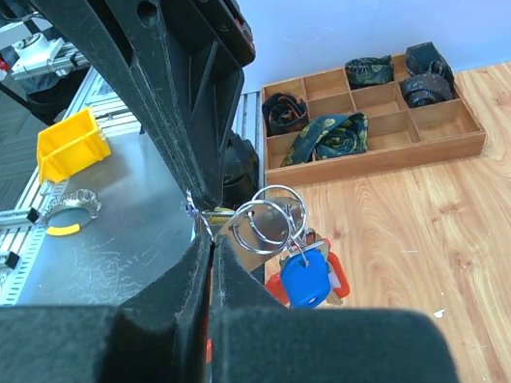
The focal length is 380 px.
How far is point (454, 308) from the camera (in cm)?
47.1
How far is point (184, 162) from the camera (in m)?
0.15
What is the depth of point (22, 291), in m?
0.70
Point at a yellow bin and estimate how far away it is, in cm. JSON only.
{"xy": [72, 144], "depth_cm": 83.4}
